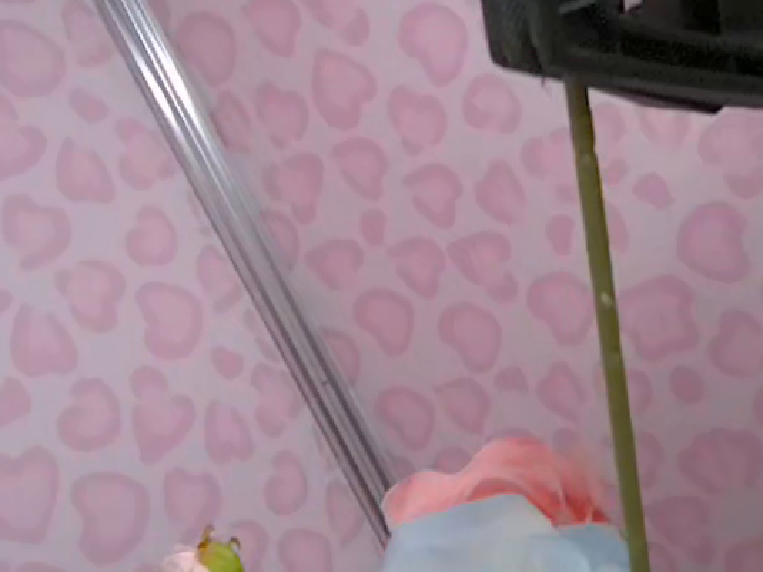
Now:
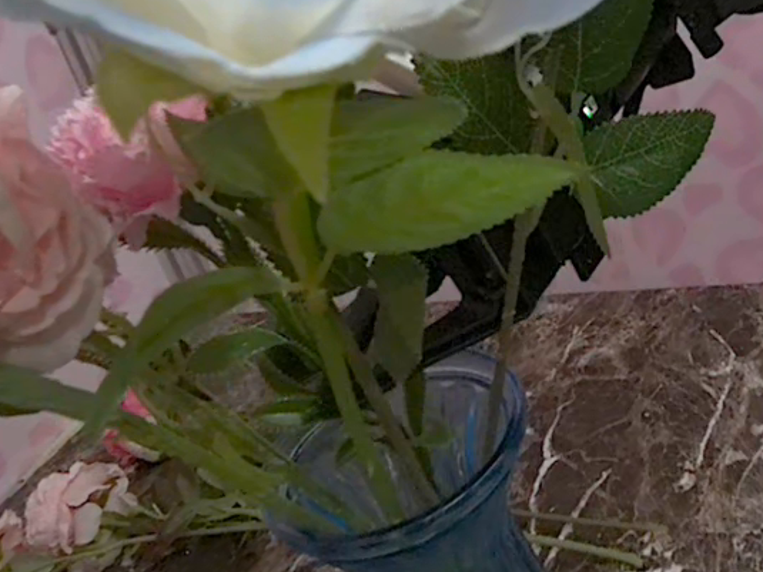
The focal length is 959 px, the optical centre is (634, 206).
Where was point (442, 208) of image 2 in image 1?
moved
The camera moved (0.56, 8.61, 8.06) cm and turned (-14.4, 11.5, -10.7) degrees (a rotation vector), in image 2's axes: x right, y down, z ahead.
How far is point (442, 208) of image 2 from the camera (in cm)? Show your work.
In image 1: it moved, so can't triangulate
Estimated depth ~ 21.2 cm
